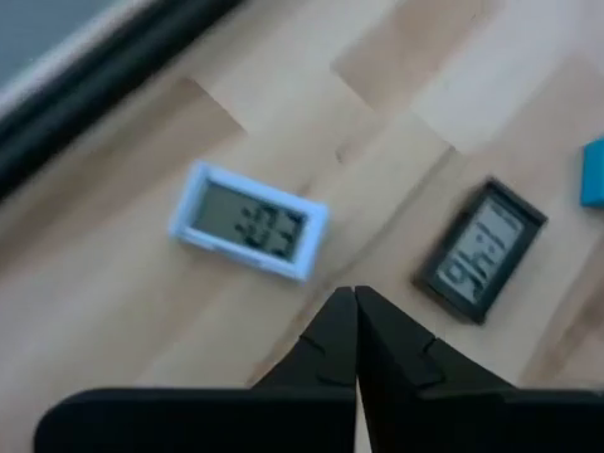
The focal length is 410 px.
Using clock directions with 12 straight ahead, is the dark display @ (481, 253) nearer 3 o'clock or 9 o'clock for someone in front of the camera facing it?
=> 9 o'clock
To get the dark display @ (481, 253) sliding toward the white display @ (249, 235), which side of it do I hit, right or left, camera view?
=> right
